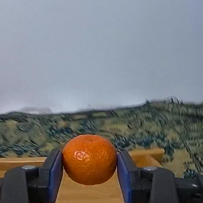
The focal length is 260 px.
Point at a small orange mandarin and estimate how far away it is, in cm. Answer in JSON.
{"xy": [89, 158], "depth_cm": 13.2}
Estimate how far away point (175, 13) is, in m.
0.63
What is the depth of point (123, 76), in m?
0.70
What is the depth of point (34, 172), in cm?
10.3
